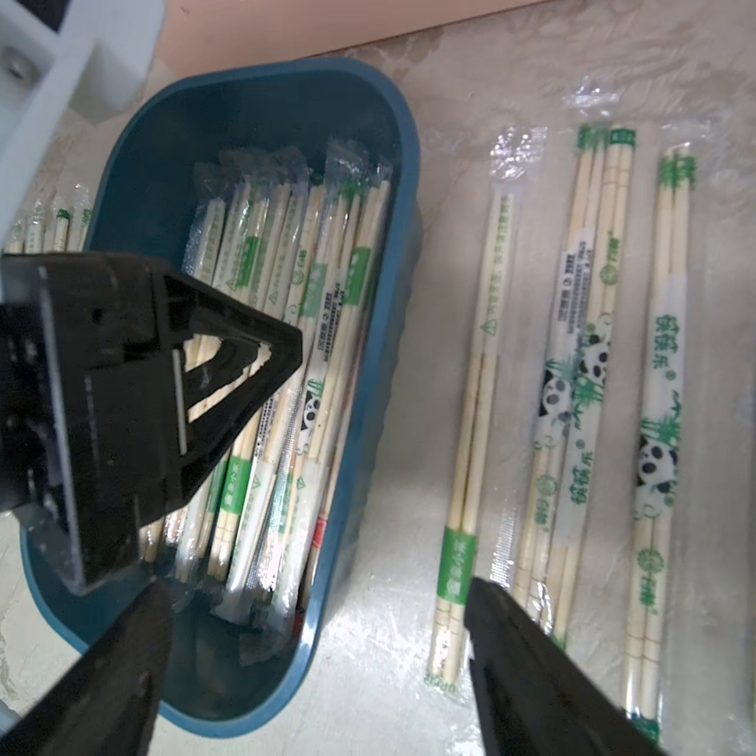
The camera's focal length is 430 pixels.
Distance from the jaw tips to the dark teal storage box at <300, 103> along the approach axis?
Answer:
15.9 cm.
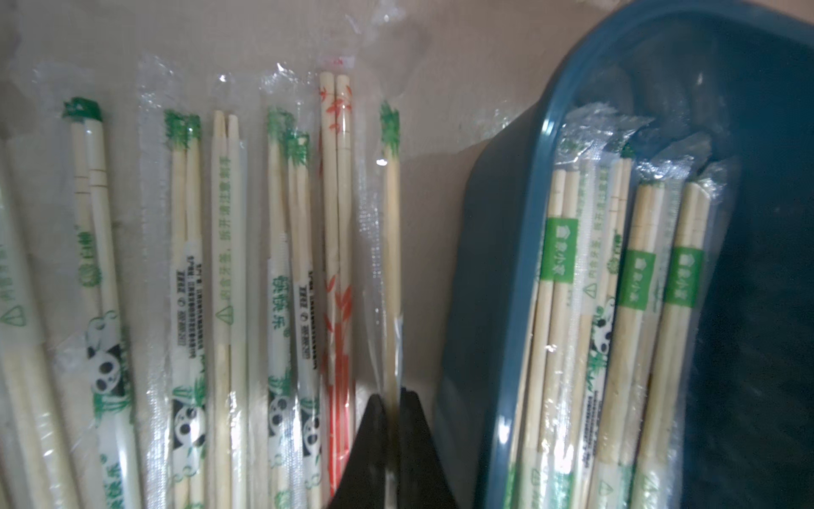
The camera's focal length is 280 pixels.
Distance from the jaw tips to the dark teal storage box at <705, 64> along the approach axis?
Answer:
4.1 cm.
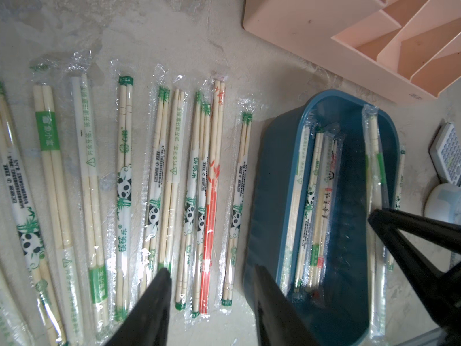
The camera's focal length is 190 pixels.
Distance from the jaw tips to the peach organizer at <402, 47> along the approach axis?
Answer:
24.5 cm.
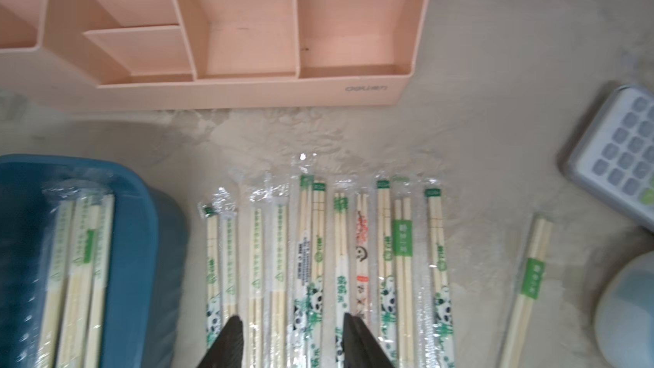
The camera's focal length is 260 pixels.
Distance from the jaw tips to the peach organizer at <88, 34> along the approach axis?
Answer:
15.7 cm.
